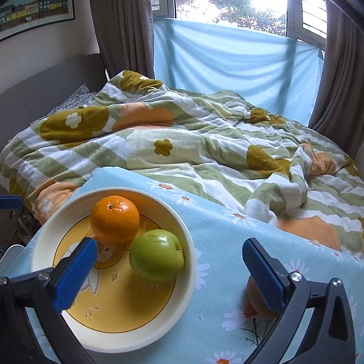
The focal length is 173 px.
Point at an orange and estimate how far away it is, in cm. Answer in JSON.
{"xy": [115, 220], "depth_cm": 17.1}
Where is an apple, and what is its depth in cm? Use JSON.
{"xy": [157, 255], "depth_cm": 14.2}
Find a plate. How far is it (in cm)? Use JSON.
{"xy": [44, 238], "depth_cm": 17.6}
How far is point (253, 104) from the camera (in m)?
1.076
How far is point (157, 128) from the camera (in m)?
0.643
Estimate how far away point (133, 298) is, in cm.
15.5
